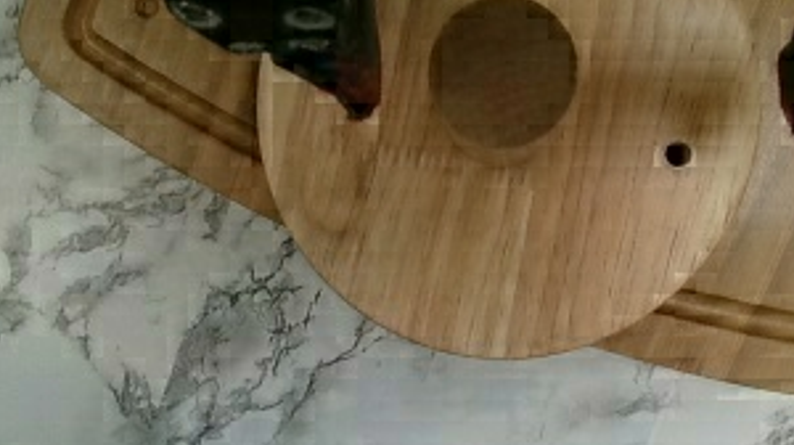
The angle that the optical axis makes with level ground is 83°.
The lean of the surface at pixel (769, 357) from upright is 88°.
